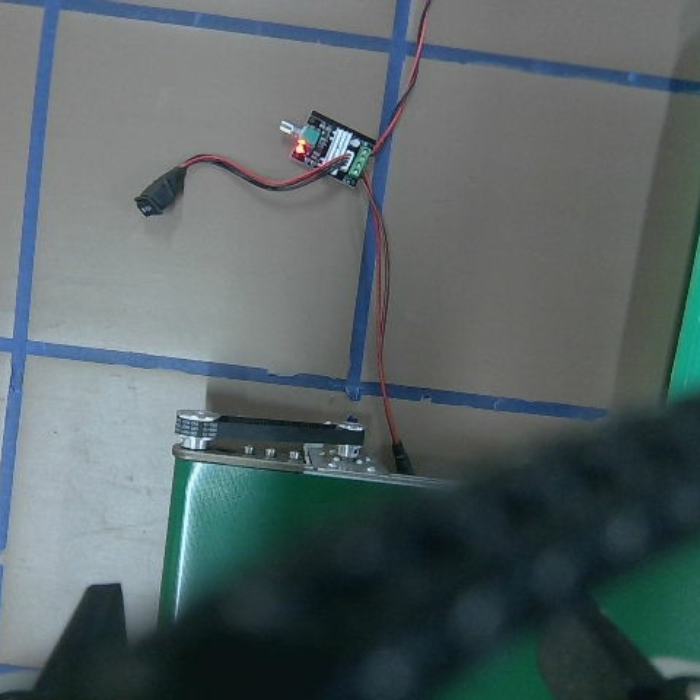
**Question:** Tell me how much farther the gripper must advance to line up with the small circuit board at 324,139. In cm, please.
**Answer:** 32.3 centimetres

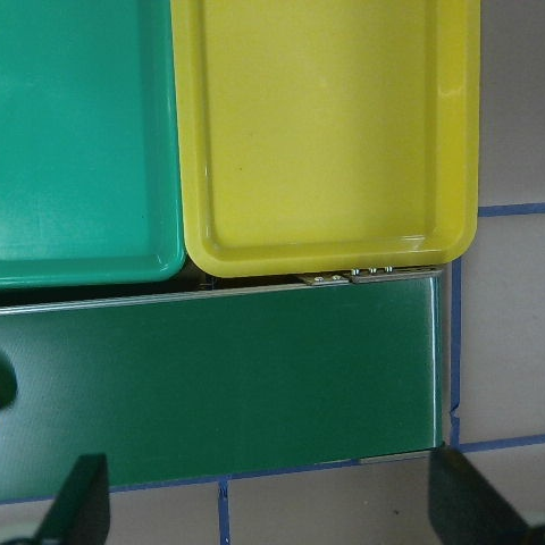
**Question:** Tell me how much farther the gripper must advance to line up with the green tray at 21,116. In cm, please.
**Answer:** 30.2 centimetres

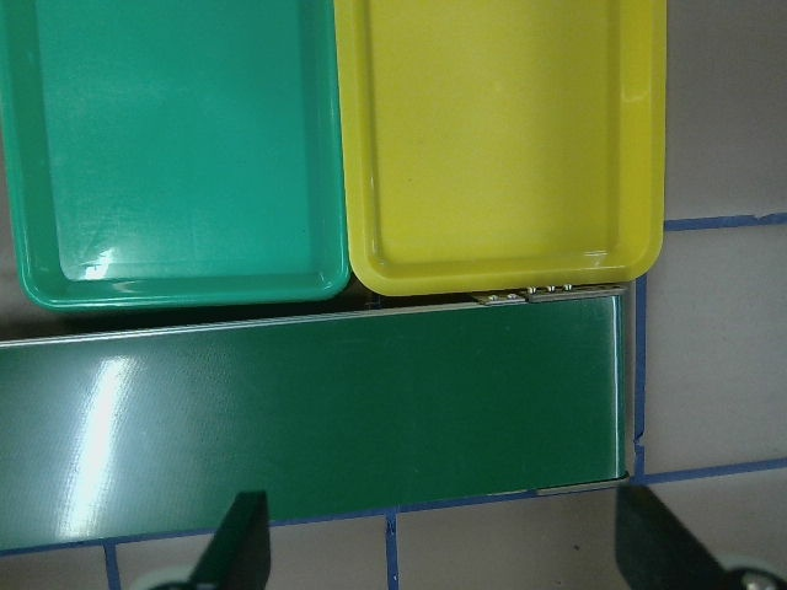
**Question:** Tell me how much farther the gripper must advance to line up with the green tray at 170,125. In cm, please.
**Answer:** 30.6 centimetres

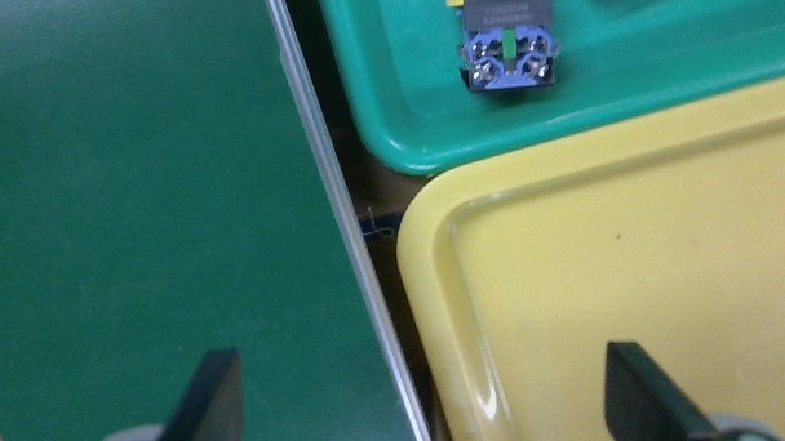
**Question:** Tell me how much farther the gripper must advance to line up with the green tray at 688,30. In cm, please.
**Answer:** 10.1 centimetres

